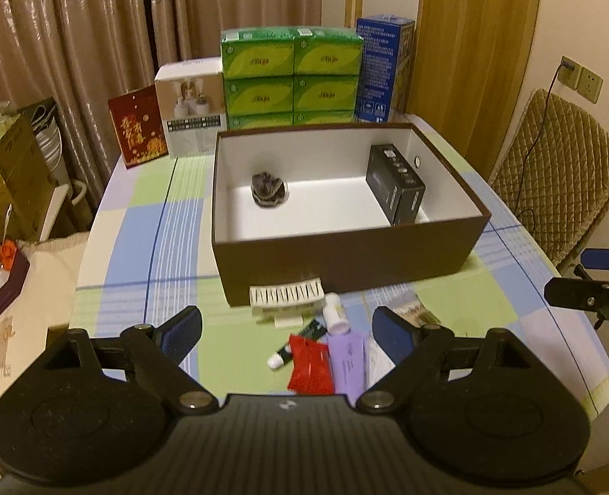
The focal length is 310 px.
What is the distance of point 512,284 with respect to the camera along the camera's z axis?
16.35 inches

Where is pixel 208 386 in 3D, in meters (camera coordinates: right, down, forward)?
(-0.104, 0.155, 0.308)

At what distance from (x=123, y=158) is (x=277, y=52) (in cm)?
37.6

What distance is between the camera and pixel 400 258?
14.44 inches

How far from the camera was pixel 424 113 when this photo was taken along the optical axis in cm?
80.3

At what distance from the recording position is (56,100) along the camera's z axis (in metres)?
1.019

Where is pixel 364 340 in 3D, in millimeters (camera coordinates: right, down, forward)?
(70, 108, 345)

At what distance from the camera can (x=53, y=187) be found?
40.72 inches

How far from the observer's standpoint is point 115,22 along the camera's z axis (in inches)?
36.08

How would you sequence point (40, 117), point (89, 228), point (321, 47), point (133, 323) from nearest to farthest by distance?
point (133, 323) → point (321, 47) → point (40, 117) → point (89, 228)

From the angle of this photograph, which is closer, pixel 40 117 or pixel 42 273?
pixel 42 273

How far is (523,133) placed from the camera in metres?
0.791

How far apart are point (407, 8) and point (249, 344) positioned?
2.818ft

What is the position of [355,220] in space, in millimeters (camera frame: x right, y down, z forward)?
(82, -43, 493)

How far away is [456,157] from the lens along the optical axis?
25.76 inches

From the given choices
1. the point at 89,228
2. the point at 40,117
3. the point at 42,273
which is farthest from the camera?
the point at 89,228

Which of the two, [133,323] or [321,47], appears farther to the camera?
[321,47]

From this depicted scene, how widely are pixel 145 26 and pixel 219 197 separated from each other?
4.050ft

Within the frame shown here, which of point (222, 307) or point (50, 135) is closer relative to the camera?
point (222, 307)

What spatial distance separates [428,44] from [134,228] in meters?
0.814

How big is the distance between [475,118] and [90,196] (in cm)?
189.8

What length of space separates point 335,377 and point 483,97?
38.16 inches

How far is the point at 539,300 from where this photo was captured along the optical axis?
15.37 inches
